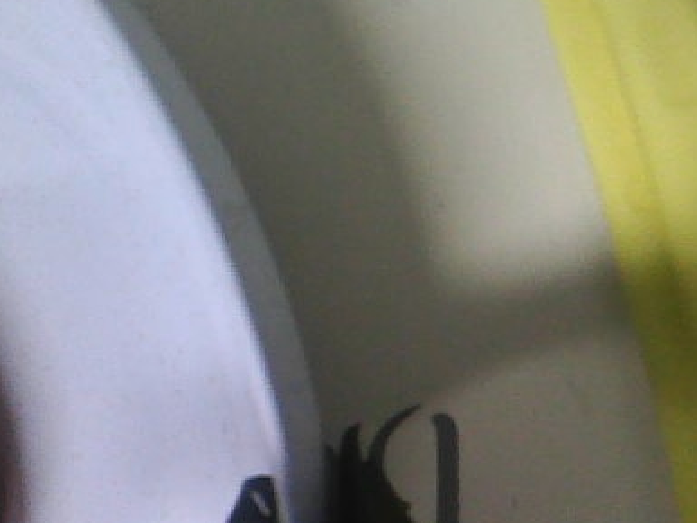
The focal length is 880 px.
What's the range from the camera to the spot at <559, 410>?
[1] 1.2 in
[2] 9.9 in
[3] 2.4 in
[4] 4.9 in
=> 4
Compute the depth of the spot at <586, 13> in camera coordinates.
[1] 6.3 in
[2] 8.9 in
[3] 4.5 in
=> 3
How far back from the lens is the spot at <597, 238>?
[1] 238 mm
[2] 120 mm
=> 2
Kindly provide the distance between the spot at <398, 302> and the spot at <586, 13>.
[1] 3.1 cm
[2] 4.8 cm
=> 2
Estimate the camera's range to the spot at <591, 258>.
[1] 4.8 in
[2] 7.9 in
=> 1
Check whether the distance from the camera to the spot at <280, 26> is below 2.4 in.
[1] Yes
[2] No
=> 2
